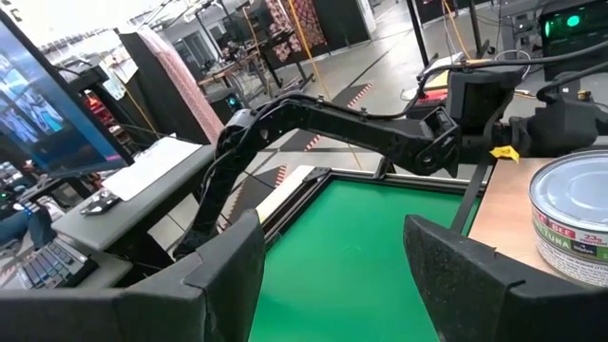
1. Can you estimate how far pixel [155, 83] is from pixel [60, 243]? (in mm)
Roughly 3154 mm.
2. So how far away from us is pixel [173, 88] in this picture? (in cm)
Roughly 385.9 cm.
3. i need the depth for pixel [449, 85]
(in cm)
Roughly 38.5 cm.
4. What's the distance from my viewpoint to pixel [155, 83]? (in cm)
Roughly 369.3 cm.
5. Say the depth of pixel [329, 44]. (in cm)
Roughly 550.2 cm.
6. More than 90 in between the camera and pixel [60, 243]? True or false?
False.
